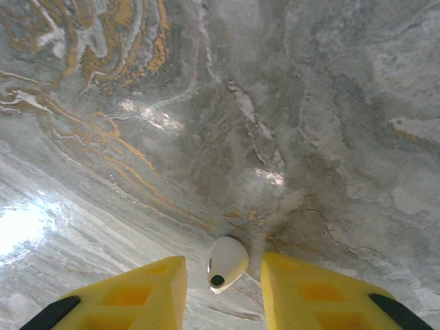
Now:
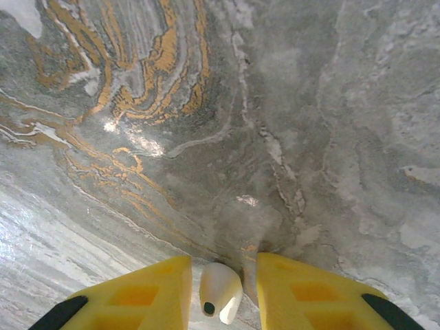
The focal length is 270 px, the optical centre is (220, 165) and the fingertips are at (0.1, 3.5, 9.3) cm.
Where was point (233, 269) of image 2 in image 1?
[220, 237]
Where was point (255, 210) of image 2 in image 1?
[234, 173]
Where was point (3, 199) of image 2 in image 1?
[4, 168]
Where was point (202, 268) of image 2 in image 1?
[190, 235]
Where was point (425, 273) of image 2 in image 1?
[426, 242]
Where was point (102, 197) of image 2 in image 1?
[88, 164]
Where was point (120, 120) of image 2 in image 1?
[91, 83]
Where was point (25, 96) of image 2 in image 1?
[2, 64]
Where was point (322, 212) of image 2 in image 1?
[304, 174]
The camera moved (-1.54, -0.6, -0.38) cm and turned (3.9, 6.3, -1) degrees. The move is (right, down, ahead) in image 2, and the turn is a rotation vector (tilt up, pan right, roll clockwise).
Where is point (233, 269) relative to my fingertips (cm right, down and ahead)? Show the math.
In image 1: (220, 237)
Lens distortion: small
Without the rotation = (220, 237) rotated by (-3.9, -6.3, 1) degrees = (188, 257)
Parallax in x = 188 − 233 = -45 px
Pixels from centre = 188 − 220 = -32 px
Depth = (focal length × move right − pixels from centre × move ahead) / parallax = (270 × (-1.54) − (-32) × (-0.38)) / (-45) = (-415.8 − 12.16) / (-45) = -427.96 / (-45) = 9.5 cm
Right of the camera = (x − centre x) × depth / focal length = (233 − 220) × 9.5 / 270 = 0.5 cm
Down from the camera = (y − centre y) × depth / focal length = (269 − 165) × 9.5 / 270 = 3.7 cm
From the fingertips = (right, down, depth) − fingertips = (0.5, 3.7, 9.5) − (0.1, 3.5, 9.3) = (0.4, 0.2, 0.2) cm
Would the fingertips close on that exact spot? yes
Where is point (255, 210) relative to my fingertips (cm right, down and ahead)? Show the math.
In image 1: (234, 173)
Lens distortion: small
Without the rotation = (234, 173) rotated by (-3.9, -6.3, 1) degrees = (204, 191)
Parallax in x = 204 − 255 = -51 px
Pixels from centre = 204 − 220 = -16 px
Depth = (focal length × move right − pixels from centre × move ahead) / parallax = (270 × (-1.54) − (-16) × (-0.38)) / (-51) = (-415.8 − 6.08) / (-51) = -421.88 / (-51) = 8.3 cm
Right of the camera = (x − centre x) × depth / focal length = (255 − 220) × 8.3 / 270 = 1.1 cm
Down from the camera = (y − centre y) × depth / focal length = (210 − 165) × 8.3 / 270 = 1.4 cm
From the fingertips = (right, down, depth) − fingertips = (1.1, 1.4, 8.3) − (0.1, 3.5, 9.3) = (1.0, -2.1, -1.0) cm
Would the fingertips close on that exact spot? no
